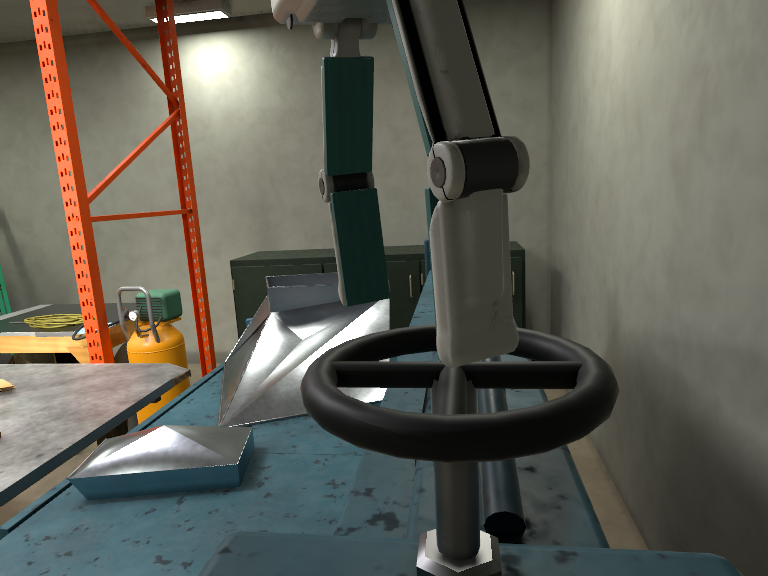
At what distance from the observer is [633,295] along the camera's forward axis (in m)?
2.281

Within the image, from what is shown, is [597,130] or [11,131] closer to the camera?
[597,130]

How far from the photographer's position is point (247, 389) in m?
1.839

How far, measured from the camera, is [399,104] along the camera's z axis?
4.308 meters

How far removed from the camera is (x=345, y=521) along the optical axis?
56.6 cm

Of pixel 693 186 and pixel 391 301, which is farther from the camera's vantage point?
pixel 391 301

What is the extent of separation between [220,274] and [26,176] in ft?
6.977

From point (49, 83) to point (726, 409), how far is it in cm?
317.4

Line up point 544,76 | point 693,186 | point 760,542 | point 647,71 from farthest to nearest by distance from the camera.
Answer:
1. point 544,76
2. point 647,71
3. point 693,186
4. point 760,542

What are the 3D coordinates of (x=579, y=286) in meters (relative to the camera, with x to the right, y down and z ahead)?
(1.273, -0.010, 3.327)

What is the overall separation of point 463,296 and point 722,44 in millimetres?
1755

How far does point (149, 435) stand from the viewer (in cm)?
136.4

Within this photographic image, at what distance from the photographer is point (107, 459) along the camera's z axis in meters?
1.317

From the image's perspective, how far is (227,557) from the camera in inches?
12.39

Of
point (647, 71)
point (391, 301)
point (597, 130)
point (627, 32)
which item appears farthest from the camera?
point (391, 301)

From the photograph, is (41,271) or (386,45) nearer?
(386,45)

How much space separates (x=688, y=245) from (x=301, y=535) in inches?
69.99

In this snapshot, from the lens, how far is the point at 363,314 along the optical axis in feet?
7.273

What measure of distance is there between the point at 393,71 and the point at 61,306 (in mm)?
3165

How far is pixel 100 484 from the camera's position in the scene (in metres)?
1.291

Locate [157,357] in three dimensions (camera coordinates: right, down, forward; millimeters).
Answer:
(-1247, 383, 2815)

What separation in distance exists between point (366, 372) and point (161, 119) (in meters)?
5.051

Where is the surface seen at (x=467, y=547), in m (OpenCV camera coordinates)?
(0.045, 0.138, 0.273)
